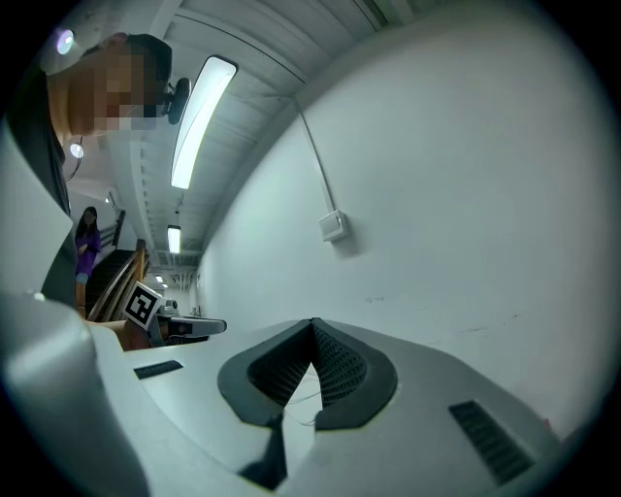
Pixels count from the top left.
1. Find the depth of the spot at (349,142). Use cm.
approximately 50.0 centimeters
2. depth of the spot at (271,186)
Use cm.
approximately 87.5 centimeters
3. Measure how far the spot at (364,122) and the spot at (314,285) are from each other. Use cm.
approximately 68.3 centimeters
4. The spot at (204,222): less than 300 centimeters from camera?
yep
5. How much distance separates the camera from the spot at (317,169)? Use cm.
approximately 60.5 centimeters
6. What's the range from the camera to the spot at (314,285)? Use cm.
approximately 57.3 centimeters
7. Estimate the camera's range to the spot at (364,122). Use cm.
approximately 45.6 centimeters
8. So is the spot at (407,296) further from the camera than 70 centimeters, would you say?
nope
